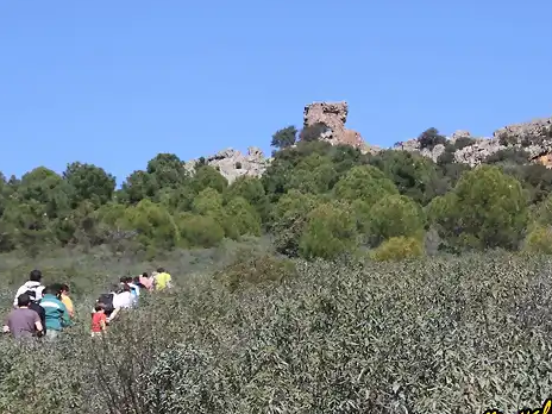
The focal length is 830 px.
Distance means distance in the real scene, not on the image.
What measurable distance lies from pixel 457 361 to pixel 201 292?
247 inches

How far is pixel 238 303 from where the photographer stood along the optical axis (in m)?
9.10

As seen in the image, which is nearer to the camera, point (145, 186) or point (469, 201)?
point (469, 201)

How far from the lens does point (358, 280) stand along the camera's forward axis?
827 cm

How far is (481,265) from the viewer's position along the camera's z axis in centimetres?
1021

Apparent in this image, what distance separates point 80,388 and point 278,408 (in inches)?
118

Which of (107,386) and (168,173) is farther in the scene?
(168,173)

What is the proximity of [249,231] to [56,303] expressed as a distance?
32.0 meters

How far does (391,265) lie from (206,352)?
6254 mm

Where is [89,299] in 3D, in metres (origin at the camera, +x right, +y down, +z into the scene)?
(-3.47, 1.72, 15.56)

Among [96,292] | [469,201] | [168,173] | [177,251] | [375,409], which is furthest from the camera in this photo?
[168,173]

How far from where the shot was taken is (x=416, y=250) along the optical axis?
23.1 m

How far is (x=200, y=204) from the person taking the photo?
43.7m

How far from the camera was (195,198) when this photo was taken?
153 feet

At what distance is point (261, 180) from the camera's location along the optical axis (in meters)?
55.0

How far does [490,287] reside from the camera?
7751 millimetres

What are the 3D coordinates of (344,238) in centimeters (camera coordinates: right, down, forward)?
(212, 98, 2578)

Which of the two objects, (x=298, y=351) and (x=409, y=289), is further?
(x=409, y=289)

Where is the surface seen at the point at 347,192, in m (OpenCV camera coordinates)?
(3.60, -0.74, 41.57)

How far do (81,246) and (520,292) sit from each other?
29674 mm

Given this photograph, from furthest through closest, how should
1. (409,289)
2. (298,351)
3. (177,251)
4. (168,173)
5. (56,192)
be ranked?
(168,173), (56,192), (177,251), (409,289), (298,351)

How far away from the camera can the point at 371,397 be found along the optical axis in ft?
14.9

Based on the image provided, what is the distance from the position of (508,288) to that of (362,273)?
2.03 meters
